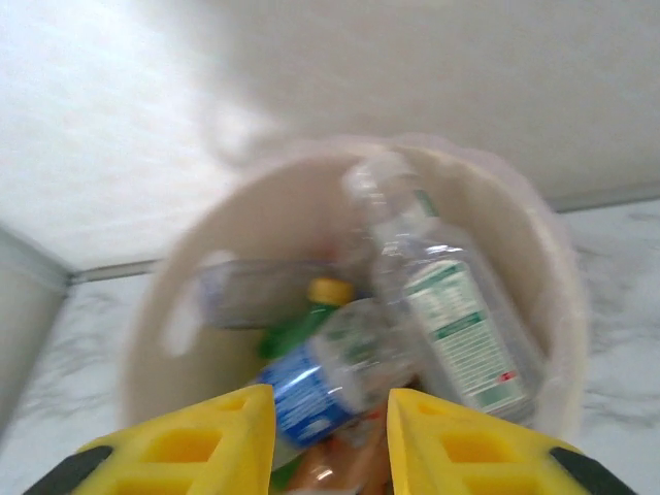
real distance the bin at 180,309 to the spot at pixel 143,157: 33.2 centimeters
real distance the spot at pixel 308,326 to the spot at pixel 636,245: 42.7 centimeters
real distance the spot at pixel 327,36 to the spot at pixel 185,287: 27.3 centimeters
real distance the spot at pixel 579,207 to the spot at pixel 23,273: 96.7 centimeters
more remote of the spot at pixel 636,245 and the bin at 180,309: the spot at pixel 636,245
